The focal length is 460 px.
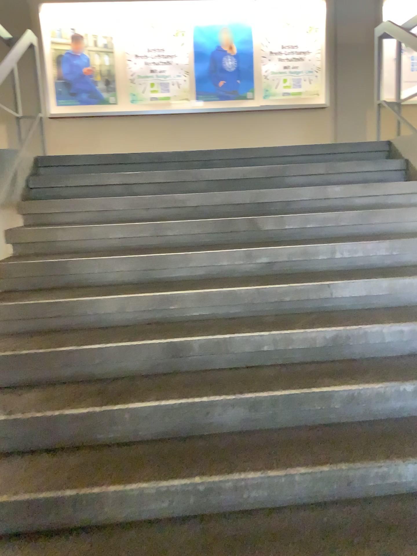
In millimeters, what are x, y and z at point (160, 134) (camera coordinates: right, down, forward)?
(-393, -1150, 3865)

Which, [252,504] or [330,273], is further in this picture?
[330,273]

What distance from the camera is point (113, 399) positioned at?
191cm

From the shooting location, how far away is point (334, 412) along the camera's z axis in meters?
1.93

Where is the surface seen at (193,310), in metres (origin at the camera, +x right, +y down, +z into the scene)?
(-0.07, 0.20, 2.35)

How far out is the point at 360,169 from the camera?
3.42 m

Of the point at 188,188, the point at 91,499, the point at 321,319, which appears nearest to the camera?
the point at 91,499

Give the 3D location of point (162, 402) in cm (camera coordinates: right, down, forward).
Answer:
(-18, 53, 188)

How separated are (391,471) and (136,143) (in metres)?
3.03

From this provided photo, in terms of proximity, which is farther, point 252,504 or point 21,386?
point 21,386

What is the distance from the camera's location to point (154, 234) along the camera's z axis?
2869 mm

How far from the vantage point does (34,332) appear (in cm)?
228

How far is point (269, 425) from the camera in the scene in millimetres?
1923

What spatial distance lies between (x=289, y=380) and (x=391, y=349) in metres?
0.56

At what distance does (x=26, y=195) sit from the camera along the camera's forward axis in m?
3.19

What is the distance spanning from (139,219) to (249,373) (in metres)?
1.41

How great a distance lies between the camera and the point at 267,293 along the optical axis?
97.3 inches

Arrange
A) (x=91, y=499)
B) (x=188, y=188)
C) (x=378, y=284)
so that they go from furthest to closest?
(x=188, y=188) → (x=378, y=284) → (x=91, y=499)

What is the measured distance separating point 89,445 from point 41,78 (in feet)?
9.28

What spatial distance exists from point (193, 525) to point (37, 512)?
562 millimetres

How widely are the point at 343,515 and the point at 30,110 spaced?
10.5 feet

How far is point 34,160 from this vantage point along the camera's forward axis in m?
3.54

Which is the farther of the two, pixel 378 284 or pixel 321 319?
pixel 378 284
